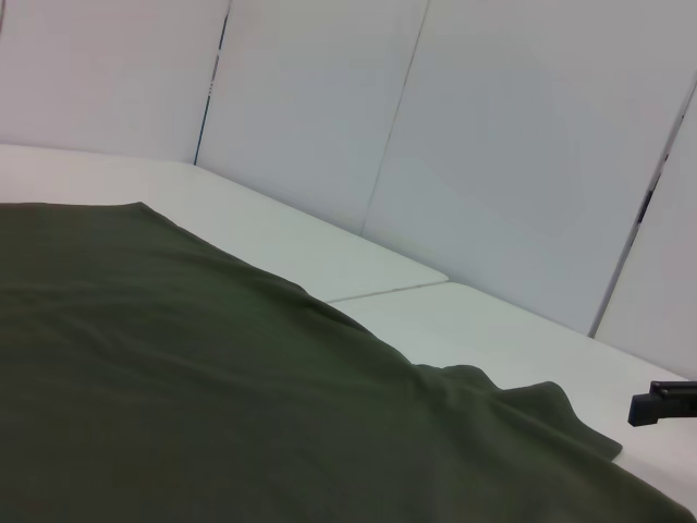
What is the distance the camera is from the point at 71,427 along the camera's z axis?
1.184 feet

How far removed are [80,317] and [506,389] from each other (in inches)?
14.22

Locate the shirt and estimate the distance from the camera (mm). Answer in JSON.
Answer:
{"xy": [218, 381], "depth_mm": 455}

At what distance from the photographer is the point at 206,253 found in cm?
70.6

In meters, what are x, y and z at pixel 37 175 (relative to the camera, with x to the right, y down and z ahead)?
(-0.378, -0.112, 0.835)

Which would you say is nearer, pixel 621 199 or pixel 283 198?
pixel 621 199

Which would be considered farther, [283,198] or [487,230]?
[283,198]

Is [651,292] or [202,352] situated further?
[651,292]

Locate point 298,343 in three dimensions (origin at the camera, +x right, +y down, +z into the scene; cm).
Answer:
(-3.5, 6.6, 55.5)

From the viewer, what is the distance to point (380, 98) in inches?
39.41

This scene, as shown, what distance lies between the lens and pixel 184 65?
1123 mm

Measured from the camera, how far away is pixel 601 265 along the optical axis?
2.761 ft

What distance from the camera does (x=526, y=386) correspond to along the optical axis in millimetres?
618

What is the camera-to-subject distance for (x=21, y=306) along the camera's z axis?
0.477 m

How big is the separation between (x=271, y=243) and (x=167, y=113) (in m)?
0.423

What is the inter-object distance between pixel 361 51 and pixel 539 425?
69.1 centimetres

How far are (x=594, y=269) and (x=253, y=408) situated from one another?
56.7cm

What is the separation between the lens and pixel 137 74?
106.4cm
